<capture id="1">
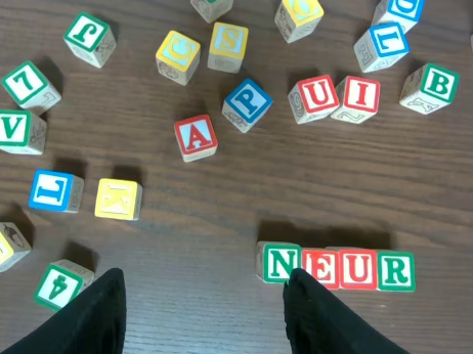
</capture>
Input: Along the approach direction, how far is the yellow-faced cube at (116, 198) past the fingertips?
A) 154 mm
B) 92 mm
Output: A
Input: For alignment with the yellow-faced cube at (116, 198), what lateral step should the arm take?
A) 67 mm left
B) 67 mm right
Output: A
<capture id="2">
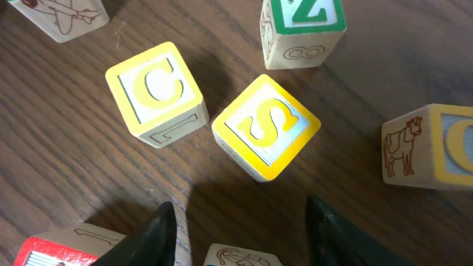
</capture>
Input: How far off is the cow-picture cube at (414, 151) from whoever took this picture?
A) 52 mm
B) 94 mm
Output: B
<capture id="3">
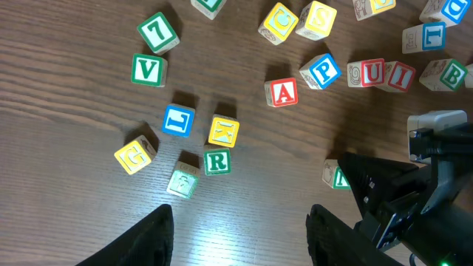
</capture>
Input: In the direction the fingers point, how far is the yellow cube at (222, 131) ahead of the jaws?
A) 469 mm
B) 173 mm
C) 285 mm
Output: B
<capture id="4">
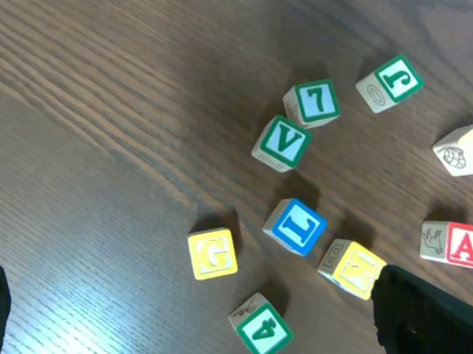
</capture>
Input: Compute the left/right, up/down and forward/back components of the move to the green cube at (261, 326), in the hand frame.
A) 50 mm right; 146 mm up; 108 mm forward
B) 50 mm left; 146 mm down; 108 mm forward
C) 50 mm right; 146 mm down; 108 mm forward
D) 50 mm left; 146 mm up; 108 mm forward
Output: C
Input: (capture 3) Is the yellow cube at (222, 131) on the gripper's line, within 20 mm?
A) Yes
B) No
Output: B
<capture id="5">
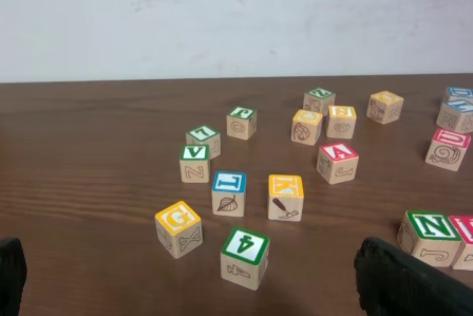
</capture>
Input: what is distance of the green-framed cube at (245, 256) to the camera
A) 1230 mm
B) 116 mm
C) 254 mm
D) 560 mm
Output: C
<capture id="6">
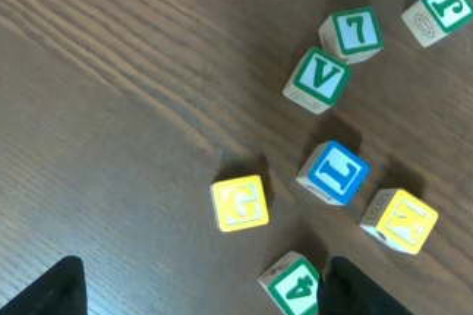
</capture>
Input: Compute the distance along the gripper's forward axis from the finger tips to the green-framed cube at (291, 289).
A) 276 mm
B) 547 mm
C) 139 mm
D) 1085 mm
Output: C
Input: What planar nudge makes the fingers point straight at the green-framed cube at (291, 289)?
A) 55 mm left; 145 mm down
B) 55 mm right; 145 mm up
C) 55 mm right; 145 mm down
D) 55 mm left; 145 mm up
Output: C
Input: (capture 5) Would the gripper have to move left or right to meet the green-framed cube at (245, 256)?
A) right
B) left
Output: A
